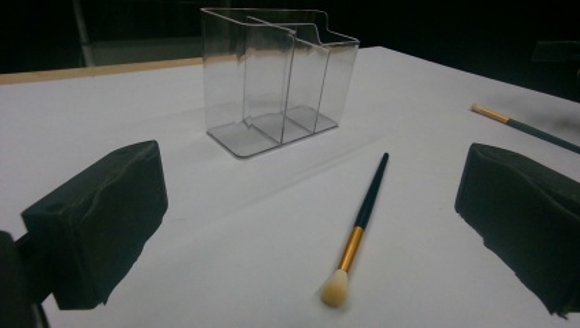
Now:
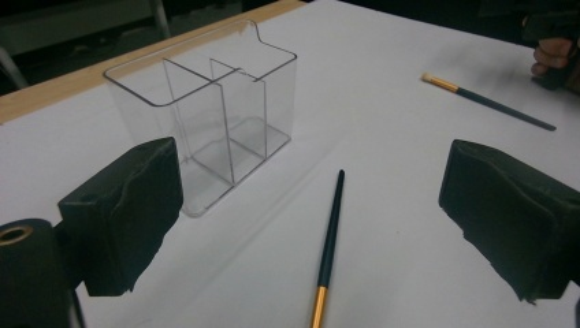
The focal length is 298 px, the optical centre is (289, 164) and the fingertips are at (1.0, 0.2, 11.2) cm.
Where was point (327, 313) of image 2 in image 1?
[359, 252]
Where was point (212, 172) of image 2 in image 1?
[263, 133]
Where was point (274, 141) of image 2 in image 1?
[323, 124]
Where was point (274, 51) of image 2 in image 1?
[338, 37]
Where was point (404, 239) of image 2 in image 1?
[446, 214]
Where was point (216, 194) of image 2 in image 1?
[264, 147]
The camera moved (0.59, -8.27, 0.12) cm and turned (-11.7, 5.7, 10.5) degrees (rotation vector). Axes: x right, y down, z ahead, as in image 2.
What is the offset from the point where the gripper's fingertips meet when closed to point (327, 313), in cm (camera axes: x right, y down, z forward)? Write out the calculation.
Same point in image 1: (359, 252)
Lens distortion: small
Without the rotation = (359, 252) rotated by (11.7, -5.7, -10.5) degrees = (335, 177)
Shift in y = 177 - 313 = -136 px
Pixels from centre = 177 - 164 = 13 px
Depth = (focal length * move down - pixels from centre * move ahead) / shift = (298 * (-8.27) - 13 * 0.12) / (-136) = (-2464.46 - 1.56) / (-136) = -2466.02 / (-136) = 18.1 cm
Right of the camera: about 2.3 cm
Down from the camera: about 9.2 cm
From the fingertips = (right, down, depth) - fingertips = (2.3, 9.2, 18.1) - (1.0, 0.2, 11.2) = (1.3, 9.0, 6.9) cm
Is that point where the fingertips would close? no
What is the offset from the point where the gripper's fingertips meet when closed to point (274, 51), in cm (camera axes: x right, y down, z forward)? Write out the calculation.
Same point in image 1: (338, 37)
Lens distortion: small
Without the rotation = (338, 37) rotated by (11.7, -5.7, -10.5) degrees = (280, -46)
Shift in y = -46 - 51 = -97 px
Pixels from centre = -46 - 164 = -210 px
Depth = (focal length * move down - pixels from centre * move ahead) / shift = (298 * (-8.27) - (-210) * 0.12) / (-97) = (-2464.46 - (-25.2)) / (-97) = -2439.26 / (-97) = 25.1 cm
Right of the camera = (x - centre x) * depth / focal length = (274 - 289) * 25.1 / 298 = -1.3 cm
Down from the camera = (y - centre y) * depth / focal length = (51 - 164) * 25.1 / 298 = -9.5 cm
From the fingertips = (right, down, depth) - fingertips = (-1.3, -9.5, 25.1) - (1.0, 0.2, 11.2) = (-2.3, -9.7, 13.9) cm
Is that point where the fingertips would close? no
